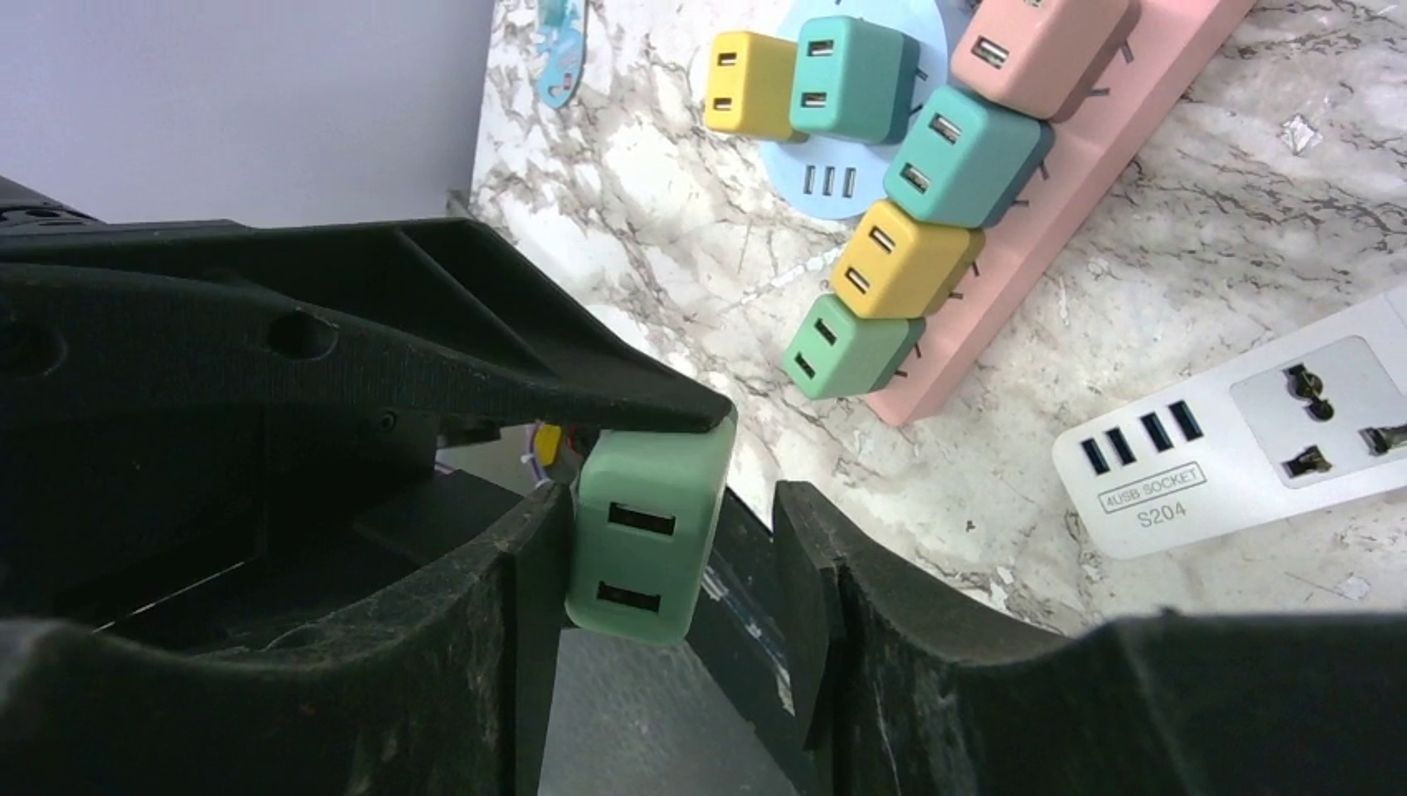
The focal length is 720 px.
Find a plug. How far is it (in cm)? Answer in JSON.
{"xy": [906, 257], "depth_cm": 25.0}
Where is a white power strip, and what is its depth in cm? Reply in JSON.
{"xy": [1268, 440], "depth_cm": 20.9}
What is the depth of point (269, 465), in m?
0.149
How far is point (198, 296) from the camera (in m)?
0.105
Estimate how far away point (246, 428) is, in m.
0.141
